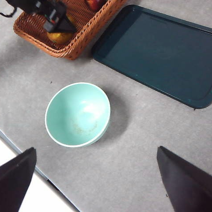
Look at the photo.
Which of pixel (162, 196) and the bowl at pixel (77, 115) is the camera farther from? Answer in a sentence.
Answer: For pixel (162, 196) versus the bowl at pixel (77, 115), the deeper object is the bowl at pixel (77, 115).
Which of the dark flat tray at pixel (163, 53) and pixel (4, 11) is the camera farther from? Answer in a sentence.
Answer: For the dark flat tray at pixel (163, 53) versus pixel (4, 11), the deeper object is pixel (4, 11).
Which of pixel (11, 63) and pixel (144, 121) is the camera farther from? Answer in a sentence.
Answer: For pixel (11, 63) versus pixel (144, 121), the deeper object is pixel (11, 63).
Which of pixel (127, 178) and pixel (55, 21) is the camera farther from? Answer in a sentence.
Answer: For pixel (127, 178) versus pixel (55, 21), the deeper object is pixel (55, 21).
Please report the distance between the lens and pixel (98, 98). Answer in a sentence.
Answer: Relative to the camera, pixel (98, 98) sits at a depth of 37.6 cm.
